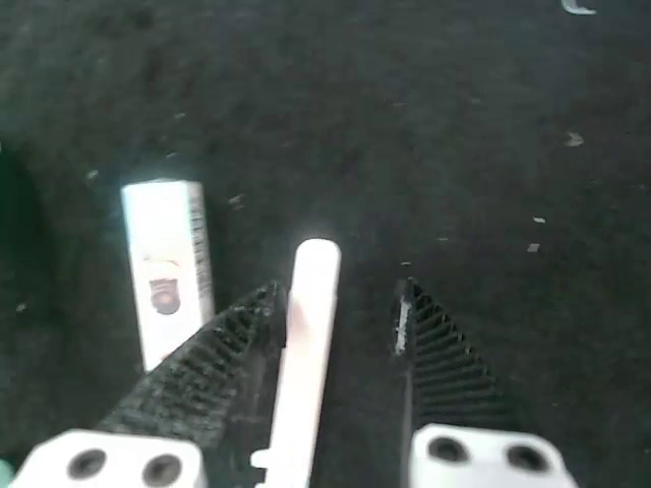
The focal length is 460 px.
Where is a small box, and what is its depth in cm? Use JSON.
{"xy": [168, 263], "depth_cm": 12.3}
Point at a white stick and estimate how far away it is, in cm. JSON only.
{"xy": [309, 306], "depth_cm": 12.8}
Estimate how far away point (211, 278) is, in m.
0.137
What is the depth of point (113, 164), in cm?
13.8
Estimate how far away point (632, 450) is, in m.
0.140
